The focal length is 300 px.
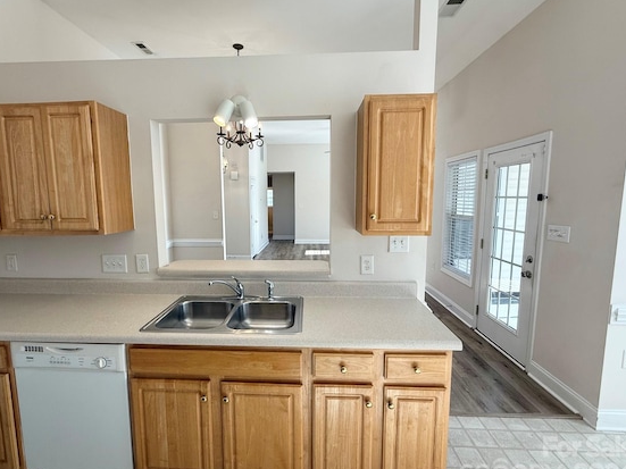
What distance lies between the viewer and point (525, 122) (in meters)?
2.77

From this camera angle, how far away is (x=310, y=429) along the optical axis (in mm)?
1495

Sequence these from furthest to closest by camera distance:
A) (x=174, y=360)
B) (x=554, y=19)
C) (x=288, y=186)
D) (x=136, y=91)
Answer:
1. (x=288, y=186)
2. (x=554, y=19)
3. (x=136, y=91)
4. (x=174, y=360)

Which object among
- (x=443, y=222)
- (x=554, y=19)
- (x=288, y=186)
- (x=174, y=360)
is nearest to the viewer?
(x=174, y=360)

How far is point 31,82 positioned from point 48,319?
1.52 metres

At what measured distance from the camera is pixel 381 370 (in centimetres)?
146

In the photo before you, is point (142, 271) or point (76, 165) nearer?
point (76, 165)

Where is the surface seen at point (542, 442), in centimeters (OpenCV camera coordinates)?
(145, 132, 202)

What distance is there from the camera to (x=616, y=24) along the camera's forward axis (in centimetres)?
197

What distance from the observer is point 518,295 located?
2.91 metres

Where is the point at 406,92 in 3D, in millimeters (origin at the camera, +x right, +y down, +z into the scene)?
(568, -880, 1878)

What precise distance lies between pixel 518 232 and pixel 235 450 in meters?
2.87

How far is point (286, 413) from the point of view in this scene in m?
1.47

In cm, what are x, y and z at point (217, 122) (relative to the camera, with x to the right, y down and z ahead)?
(-57, -67, 175)

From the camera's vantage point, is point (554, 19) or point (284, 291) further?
point (554, 19)

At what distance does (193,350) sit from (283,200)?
875cm

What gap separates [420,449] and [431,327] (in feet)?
1.89

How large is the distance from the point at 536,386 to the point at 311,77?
2976mm

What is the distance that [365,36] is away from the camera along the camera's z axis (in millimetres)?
2827

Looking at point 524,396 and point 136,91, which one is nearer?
point 136,91

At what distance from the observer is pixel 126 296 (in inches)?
77.4

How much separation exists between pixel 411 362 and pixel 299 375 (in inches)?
21.1

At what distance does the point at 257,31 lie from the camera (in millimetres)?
2696
